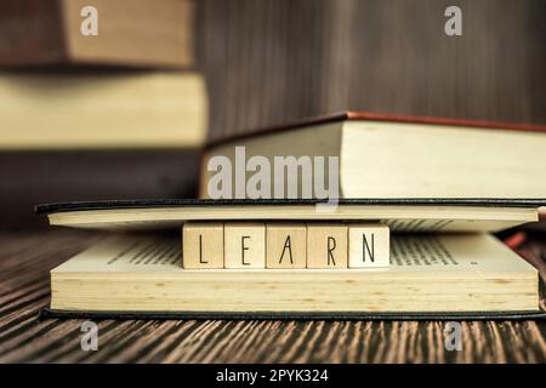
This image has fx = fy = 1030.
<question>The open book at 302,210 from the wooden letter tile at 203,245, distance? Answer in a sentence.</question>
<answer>The straight-line distance between the open book at 302,210 and the wooden letter tile at 203,245 is 39 millimetres.</answer>
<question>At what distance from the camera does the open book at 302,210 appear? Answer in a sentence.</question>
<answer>The picture puts the open book at 302,210 at a depth of 374 millimetres.</answer>
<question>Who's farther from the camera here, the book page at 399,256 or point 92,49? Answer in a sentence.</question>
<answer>Between point 92,49 and the book page at 399,256, the one that lies farther from the camera is point 92,49.</answer>
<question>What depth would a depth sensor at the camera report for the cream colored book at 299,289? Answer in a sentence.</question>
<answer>The camera is separated from the cream colored book at 299,289 by 374 millimetres.</answer>
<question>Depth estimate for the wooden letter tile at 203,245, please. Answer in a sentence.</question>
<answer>In this image, the depth of the wooden letter tile at 203,245 is roughly 380 millimetres.</answer>
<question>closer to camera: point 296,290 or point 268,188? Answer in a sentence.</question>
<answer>When point 296,290 and point 268,188 are compared by distance to the camera, the closer is point 296,290.</answer>
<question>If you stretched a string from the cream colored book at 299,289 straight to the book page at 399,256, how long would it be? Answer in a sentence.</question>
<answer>The segment joining the cream colored book at 299,289 and the book page at 399,256 has a length of 54 millimetres.</answer>
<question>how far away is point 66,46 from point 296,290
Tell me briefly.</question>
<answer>The straight-line distance between point 296,290 and point 66,46 is 233 millimetres.</answer>
